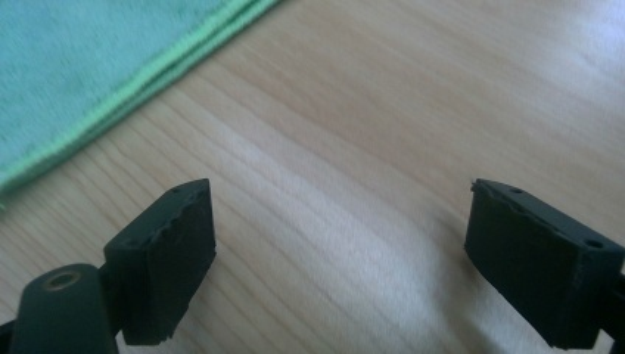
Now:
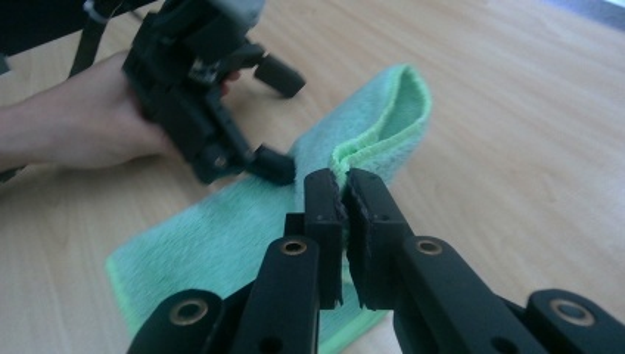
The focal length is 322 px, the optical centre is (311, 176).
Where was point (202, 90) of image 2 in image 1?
moved
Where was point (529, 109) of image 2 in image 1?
out of view
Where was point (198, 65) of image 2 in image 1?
out of view
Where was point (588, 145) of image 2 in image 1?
out of view
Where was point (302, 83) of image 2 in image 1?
out of view
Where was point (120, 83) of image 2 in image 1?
out of view
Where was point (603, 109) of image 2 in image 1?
out of view
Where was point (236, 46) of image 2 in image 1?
moved
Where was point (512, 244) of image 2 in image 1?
out of view
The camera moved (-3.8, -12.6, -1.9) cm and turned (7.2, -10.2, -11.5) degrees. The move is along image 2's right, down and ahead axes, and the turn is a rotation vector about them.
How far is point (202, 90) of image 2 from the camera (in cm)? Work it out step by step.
In image 1: it moved, so can't triangulate
Depth by eye ≈ 19.5 cm
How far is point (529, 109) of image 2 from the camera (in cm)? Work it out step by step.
In image 1: out of view, so can't triangulate
Depth by eye ≈ 25.9 cm
